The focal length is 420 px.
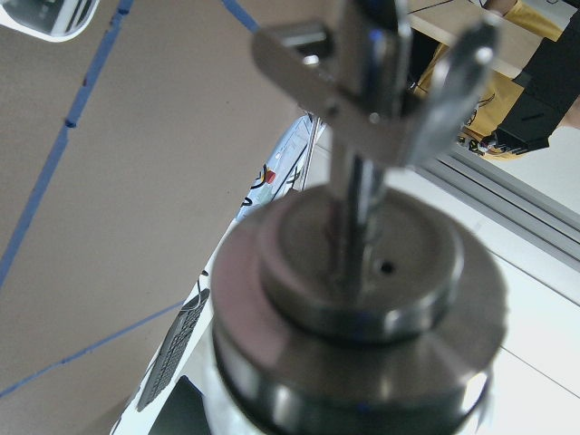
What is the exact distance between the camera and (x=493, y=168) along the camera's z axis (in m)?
0.551

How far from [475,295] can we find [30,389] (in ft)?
1.533

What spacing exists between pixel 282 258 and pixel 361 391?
0.037 meters

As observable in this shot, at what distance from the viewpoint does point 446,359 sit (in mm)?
99

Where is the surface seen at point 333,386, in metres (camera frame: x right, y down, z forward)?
(0.010, 0.039, 0.095)

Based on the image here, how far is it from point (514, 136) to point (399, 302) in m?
1.186

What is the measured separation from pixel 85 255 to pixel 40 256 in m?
0.053

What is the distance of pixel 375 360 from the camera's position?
0.099 metres

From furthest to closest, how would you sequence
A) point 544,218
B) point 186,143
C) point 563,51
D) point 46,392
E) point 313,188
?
point 563,51, point 544,218, point 46,392, point 186,143, point 313,188

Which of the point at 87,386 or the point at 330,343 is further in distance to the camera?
the point at 87,386

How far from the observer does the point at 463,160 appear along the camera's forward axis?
0.557 meters

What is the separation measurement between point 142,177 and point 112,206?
0.121 feet

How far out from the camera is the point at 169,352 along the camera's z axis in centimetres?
113.8

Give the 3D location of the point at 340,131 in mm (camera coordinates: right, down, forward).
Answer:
(10, -17, 87)

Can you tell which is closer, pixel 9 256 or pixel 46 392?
pixel 9 256

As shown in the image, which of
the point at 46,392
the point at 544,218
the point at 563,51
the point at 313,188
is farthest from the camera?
the point at 563,51

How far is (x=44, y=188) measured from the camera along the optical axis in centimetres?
28.2

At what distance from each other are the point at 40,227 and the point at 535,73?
1.186 m

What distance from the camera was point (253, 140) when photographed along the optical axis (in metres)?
0.558

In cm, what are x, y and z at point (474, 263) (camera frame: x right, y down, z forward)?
(5.2, 1.3, 11.9)

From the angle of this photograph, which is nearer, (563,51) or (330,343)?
(330,343)

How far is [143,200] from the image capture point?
40.4 centimetres

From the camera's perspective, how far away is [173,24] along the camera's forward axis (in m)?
0.299
